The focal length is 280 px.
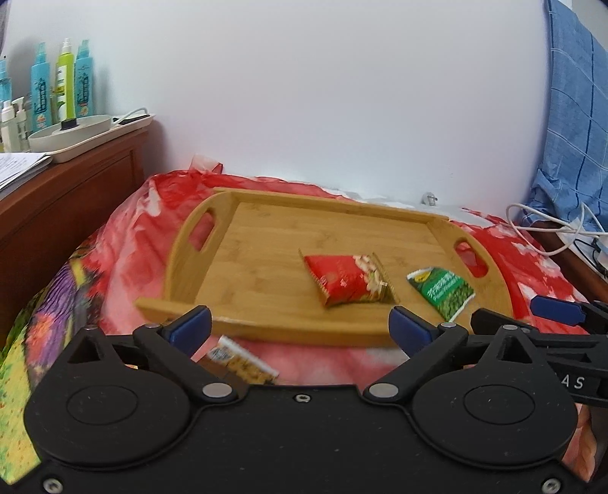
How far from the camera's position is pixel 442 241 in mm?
375

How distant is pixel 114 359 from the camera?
0.06 meters

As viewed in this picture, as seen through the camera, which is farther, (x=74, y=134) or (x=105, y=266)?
(x=74, y=134)

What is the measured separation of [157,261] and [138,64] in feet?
1.62

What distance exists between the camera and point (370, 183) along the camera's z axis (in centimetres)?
60.7

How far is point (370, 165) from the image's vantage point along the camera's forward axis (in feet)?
1.92

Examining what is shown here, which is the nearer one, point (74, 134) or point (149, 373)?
point (149, 373)

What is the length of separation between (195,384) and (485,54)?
718mm

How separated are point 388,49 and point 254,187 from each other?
0.39m

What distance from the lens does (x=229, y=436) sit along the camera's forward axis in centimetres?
4.5

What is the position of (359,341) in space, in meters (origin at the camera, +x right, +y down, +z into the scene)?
(0.044, 0.080, 0.209)

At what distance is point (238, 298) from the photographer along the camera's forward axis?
243mm

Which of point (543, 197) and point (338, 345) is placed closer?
point (338, 345)

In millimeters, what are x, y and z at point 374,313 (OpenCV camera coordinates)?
(64, 66, 243)

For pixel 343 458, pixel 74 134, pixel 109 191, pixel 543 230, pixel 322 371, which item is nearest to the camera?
pixel 343 458

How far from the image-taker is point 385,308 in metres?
0.25

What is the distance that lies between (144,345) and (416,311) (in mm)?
240

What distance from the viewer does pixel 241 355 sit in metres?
0.20

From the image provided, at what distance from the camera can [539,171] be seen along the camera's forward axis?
1.661 ft

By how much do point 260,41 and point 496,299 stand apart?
57.7cm

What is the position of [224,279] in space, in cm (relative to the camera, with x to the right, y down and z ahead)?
(-7.5, 3.8, 26.3)

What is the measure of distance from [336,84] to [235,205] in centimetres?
32.2

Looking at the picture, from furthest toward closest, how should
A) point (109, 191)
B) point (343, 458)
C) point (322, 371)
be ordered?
1. point (109, 191)
2. point (322, 371)
3. point (343, 458)
